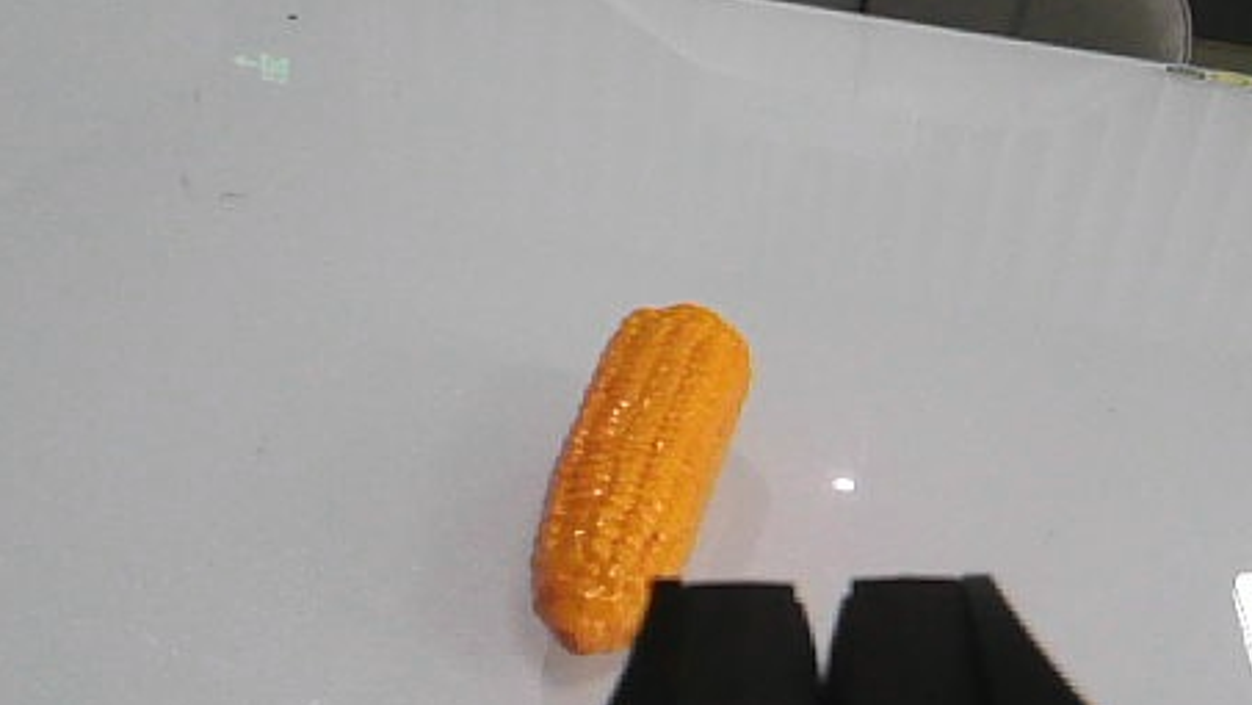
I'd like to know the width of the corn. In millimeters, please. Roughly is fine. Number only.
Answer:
42
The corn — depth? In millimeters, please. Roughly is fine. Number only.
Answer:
357
